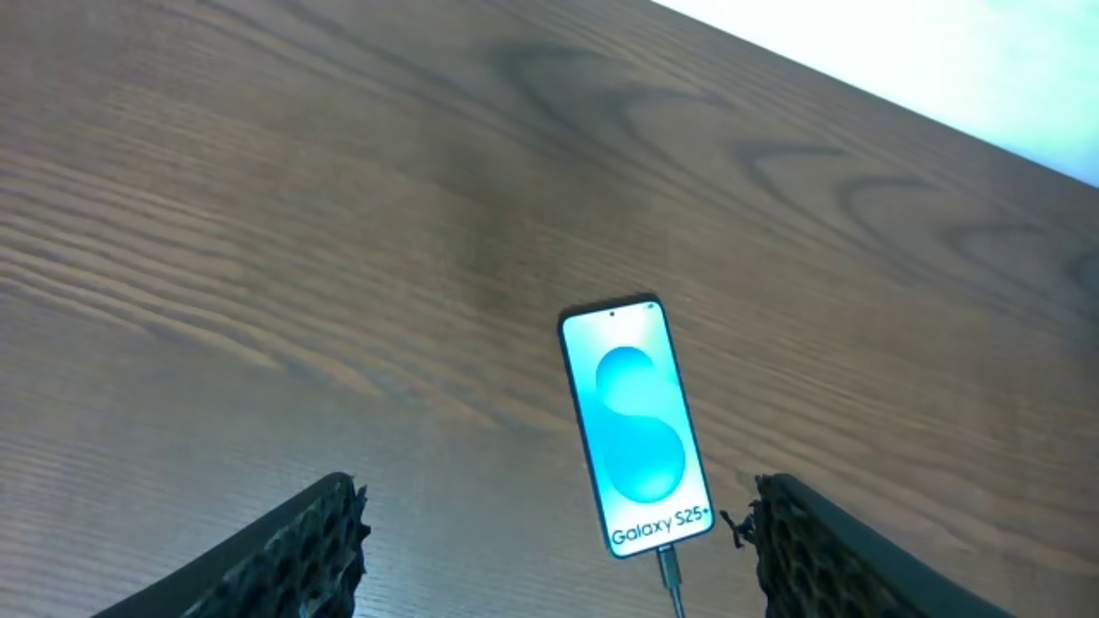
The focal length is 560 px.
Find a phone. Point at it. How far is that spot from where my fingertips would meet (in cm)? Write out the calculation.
Where the fingertips would meet: at (549, 507), depth: about 9.5 cm
Phone: at (655, 505), depth: about 35.6 cm
Ahead = object depth - fingertip depth = 35.6 - 9.5 = 26.1 cm
Right of the fingertips: about 6.5 cm
Down from the fingertips: about 9.1 cm
Total distance = sqrt(ahead^2 + right^2 + down^2) = sqrt(26.1^2 + 6.5^2 + 9.1^2) = 28.4 cm
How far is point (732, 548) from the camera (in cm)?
37.1
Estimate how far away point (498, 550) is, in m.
0.34
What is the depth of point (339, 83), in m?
0.37
